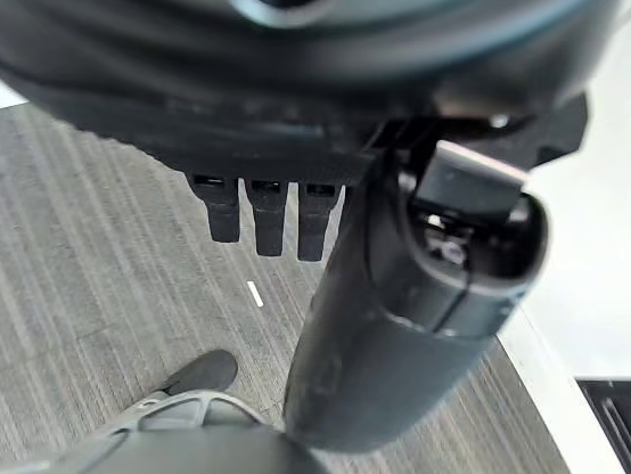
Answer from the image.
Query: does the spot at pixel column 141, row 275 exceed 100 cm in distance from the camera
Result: No.
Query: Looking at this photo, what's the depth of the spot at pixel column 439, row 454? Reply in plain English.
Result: Roughly 57.7 cm.
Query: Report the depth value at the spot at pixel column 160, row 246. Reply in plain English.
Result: 58.9 cm or so.
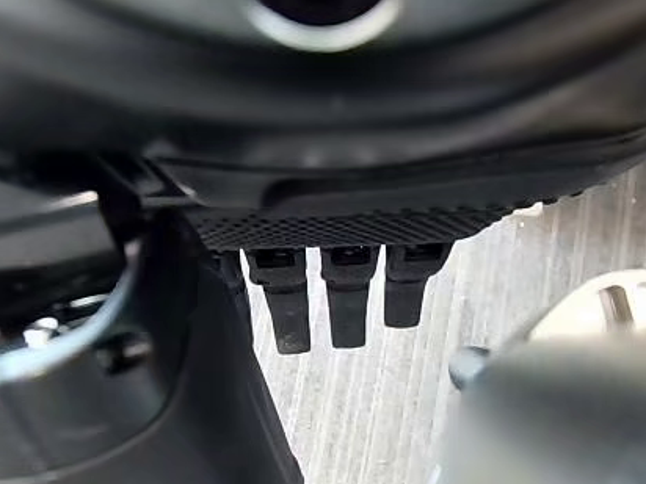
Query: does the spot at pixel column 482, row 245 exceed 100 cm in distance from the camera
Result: No.
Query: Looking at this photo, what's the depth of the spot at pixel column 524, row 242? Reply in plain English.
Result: Roughly 60.2 cm.
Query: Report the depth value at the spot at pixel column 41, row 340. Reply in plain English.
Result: 5.5 cm or so.
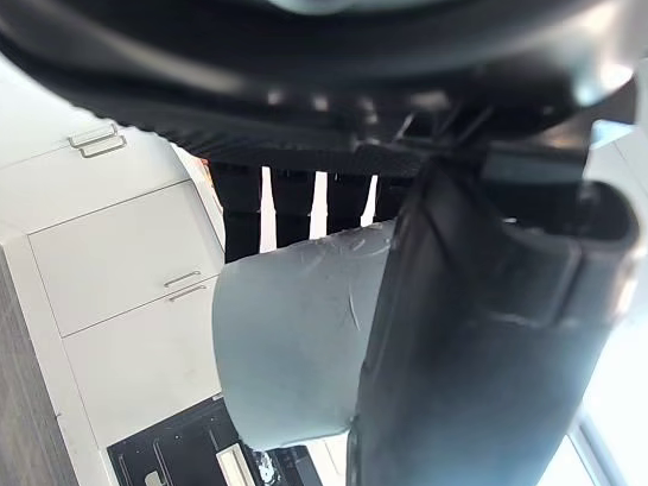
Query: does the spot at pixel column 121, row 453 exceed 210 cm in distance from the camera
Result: No.
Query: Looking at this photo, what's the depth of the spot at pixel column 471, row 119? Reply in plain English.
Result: Roughly 5.5 cm.
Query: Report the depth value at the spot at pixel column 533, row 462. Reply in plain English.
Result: 6.0 cm or so.
